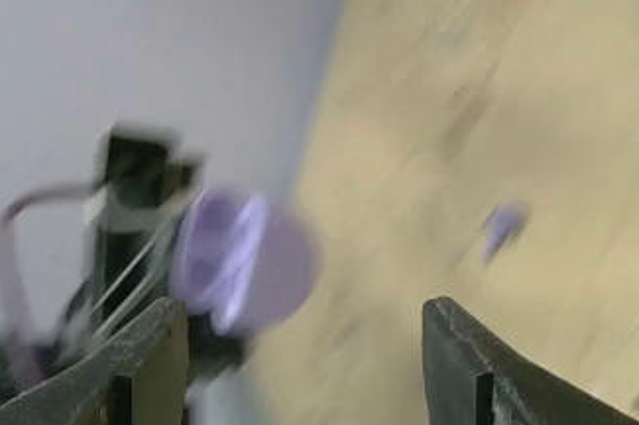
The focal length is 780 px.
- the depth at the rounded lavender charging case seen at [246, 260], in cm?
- 27.6 centimetres
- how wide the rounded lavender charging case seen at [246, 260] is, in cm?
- 5.2 centimetres
